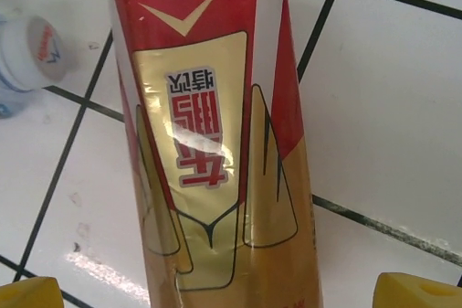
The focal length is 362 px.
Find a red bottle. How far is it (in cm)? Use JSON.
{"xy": [209, 149], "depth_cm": 11.2}
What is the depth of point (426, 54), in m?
0.159
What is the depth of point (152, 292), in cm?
12.8
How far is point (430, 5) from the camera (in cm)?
15.9
